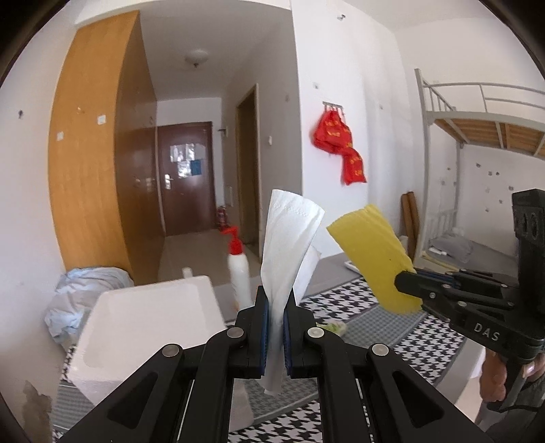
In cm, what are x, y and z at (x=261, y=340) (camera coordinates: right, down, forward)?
(-0.5, 4.2, 7.8)

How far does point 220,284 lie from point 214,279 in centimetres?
10.8

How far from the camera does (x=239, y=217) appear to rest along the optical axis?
301.7 cm

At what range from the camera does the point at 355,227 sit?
168 millimetres

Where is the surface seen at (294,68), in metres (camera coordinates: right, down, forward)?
(0.153, -1.275, 1.208)

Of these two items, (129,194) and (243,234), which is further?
(243,234)

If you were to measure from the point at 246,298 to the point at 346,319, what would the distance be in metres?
0.22

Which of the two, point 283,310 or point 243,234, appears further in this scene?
point 243,234

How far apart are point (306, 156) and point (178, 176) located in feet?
9.12

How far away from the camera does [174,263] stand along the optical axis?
2456 millimetres

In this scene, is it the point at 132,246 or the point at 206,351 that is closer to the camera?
the point at 206,351

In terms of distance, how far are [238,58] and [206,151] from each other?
1.86 m

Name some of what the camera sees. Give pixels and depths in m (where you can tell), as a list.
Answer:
- folded white tissue (290, 245): 0.118 m
- white foam box (143, 327)

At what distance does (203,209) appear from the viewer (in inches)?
145.84

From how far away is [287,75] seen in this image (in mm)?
1293

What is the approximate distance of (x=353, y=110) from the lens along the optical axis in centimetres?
145.6

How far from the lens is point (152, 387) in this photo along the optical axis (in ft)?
0.16

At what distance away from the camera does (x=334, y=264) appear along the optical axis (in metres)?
0.66
